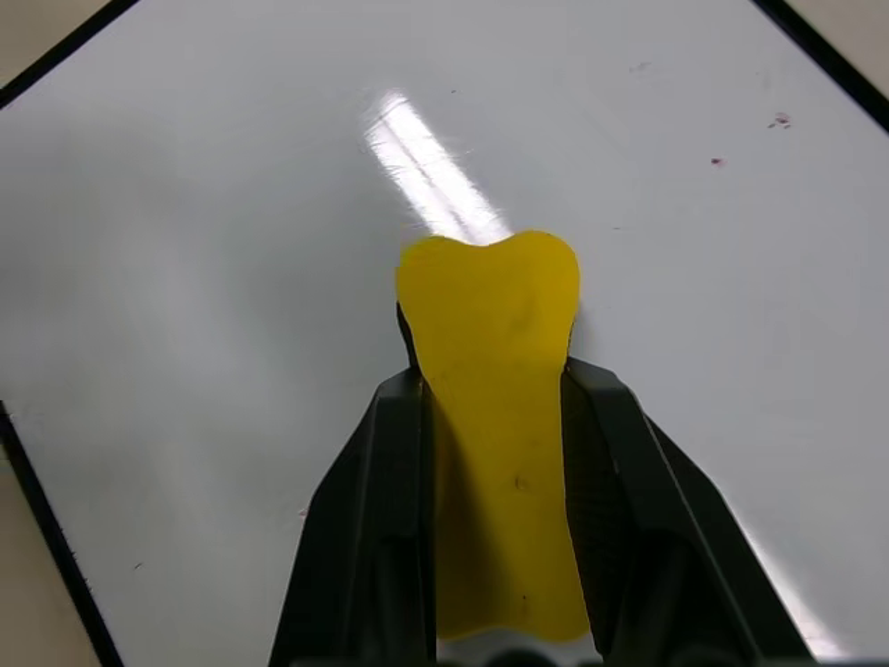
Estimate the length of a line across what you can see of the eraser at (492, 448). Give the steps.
True size ≈ 6.4 cm
Opposite edges: (487, 245), (497, 627)
Apparent size = √((497 - 487)² + (627 - 245)²) = 382 px
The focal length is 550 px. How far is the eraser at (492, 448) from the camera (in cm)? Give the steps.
Depth = focal length · true size / apparent size = 550 · 6.4 / 382 = 9.2 cm
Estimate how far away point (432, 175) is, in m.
0.116
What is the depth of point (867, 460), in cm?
9.7
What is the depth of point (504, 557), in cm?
8.9
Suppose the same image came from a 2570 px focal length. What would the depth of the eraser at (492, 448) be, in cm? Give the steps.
Depth = focal length · true size / apparent size = 2570 · 6.4 / 382 = 43.1 cm
